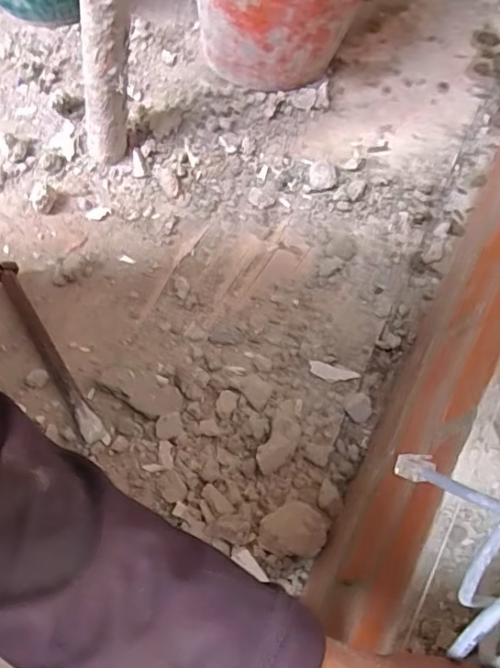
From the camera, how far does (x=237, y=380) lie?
0.53 m

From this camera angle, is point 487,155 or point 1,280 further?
point 487,155

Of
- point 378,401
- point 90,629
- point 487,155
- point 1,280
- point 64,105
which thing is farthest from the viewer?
point 487,155

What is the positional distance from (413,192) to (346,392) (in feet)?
0.84

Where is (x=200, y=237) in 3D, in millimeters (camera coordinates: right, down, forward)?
(-60, -103, 608)

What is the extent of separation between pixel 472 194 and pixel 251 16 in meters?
0.32

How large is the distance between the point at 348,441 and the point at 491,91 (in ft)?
1.65

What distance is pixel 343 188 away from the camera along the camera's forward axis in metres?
0.66

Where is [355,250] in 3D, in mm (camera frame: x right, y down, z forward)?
(108, -87, 630)

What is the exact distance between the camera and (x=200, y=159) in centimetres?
64.3

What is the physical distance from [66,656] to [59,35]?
0.75 metres

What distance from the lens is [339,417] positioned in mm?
540

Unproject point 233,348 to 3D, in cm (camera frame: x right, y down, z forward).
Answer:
(-2.1, 1.7, 55.8)

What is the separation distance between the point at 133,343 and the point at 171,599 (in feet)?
1.28

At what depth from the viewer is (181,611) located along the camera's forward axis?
6.83 inches

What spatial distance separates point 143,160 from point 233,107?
12.7 centimetres

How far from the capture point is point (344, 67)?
2.461 ft

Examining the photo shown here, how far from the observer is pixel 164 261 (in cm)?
58.9

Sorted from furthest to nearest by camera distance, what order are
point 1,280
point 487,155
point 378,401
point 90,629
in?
1. point 487,155
2. point 378,401
3. point 1,280
4. point 90,629

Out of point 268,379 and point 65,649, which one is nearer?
point 65,649

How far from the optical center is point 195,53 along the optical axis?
72.1 cm

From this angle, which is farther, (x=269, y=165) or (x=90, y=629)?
(x=269, y=165)

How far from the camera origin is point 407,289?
0.62 meters
